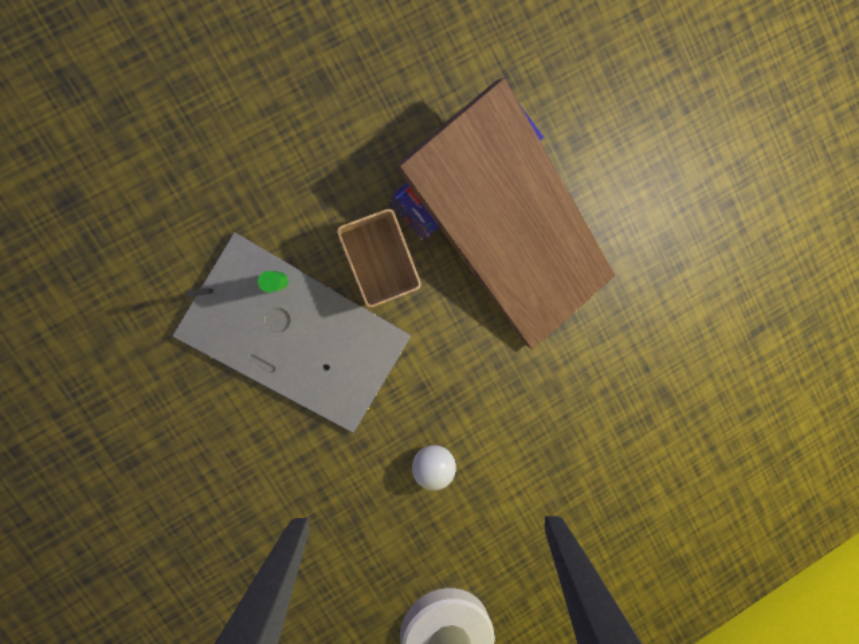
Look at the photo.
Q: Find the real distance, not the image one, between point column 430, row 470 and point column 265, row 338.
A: 18.4 cm
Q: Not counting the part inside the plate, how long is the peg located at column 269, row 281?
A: 5.3 cm
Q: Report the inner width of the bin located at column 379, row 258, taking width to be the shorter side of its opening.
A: 4.5 cm
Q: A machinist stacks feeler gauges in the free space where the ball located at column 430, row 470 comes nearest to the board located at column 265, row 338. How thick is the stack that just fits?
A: 5.9 cm
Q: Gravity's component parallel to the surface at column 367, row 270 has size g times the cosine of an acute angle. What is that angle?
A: 90 deg
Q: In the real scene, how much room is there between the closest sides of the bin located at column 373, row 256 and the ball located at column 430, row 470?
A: 13.9 cm
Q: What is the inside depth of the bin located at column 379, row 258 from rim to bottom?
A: 4.8 cm
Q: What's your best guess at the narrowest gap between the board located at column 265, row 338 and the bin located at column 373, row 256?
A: 0.5 cm
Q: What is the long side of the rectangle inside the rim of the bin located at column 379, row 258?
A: 6.6 cm
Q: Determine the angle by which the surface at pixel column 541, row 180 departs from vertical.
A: 74 deg
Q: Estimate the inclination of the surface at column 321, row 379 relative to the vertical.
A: 90 deg
